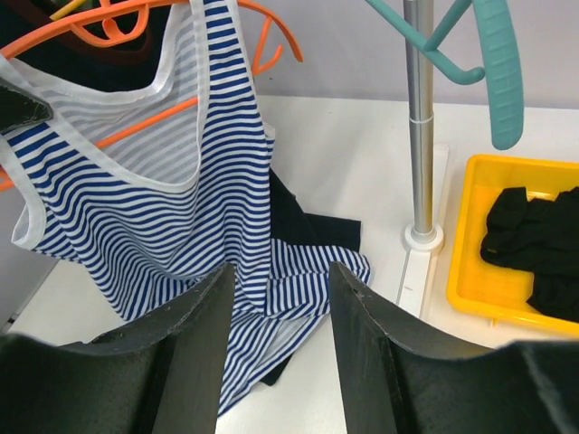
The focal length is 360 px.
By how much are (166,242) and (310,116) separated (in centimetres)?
48.6

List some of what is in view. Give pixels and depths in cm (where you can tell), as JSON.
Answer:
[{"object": "black garment", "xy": [534, 244], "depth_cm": 48.3}, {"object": "hanger", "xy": [149, 122]}]

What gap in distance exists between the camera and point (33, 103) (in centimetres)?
25.6

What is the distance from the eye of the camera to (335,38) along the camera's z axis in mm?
677

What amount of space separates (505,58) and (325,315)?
1.414 feet

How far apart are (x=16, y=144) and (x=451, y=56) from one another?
2.150ft

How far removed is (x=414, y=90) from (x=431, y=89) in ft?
0.047

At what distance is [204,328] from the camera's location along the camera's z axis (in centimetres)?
9.1

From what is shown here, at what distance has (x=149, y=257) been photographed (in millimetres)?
414

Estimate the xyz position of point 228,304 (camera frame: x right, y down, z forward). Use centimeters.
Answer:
(-2.2, 3.1, 13.0)

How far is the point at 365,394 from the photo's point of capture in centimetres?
8.3

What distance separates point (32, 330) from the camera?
0.642 m

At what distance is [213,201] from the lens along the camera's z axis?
0.414 meters

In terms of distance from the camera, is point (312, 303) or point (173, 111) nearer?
point (173, 111)

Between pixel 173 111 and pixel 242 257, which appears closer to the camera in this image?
pixel 173 111

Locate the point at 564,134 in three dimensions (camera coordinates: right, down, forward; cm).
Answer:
(46.4, -14.4, 59.0)

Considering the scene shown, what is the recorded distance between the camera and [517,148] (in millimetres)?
597

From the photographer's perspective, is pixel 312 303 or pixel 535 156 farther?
pixel 535 156
